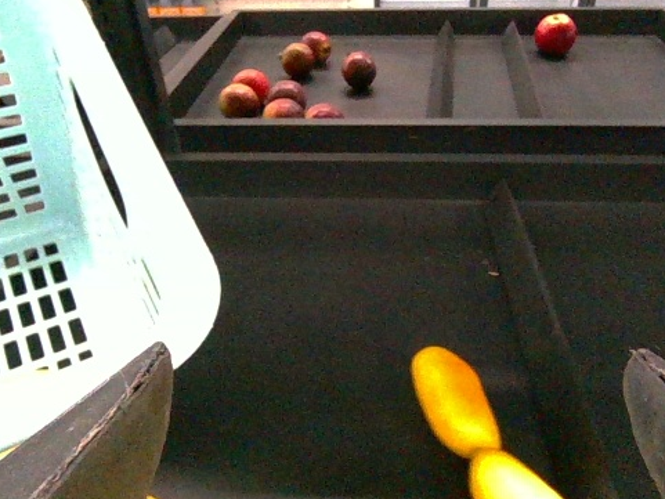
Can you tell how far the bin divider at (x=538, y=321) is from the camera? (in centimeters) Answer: I'd estimate 59.3cm.
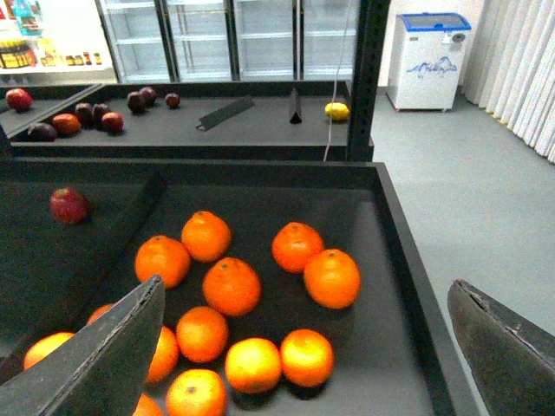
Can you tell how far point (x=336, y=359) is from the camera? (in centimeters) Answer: I'd estimate 51.2cm.
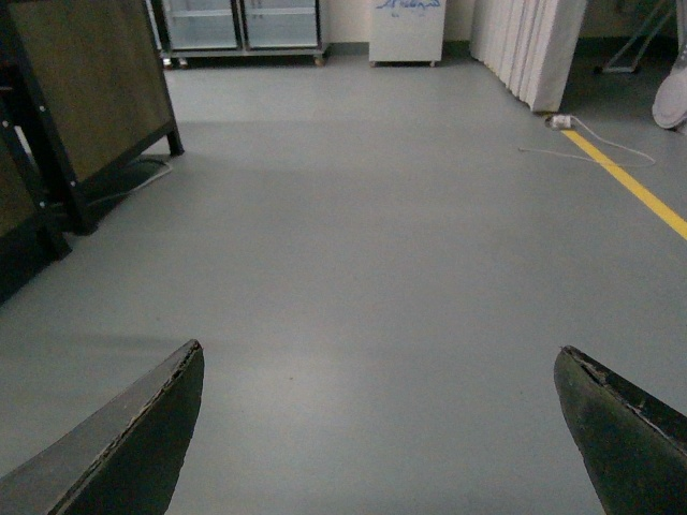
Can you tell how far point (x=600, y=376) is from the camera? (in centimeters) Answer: I'd estimate 8.5cm.
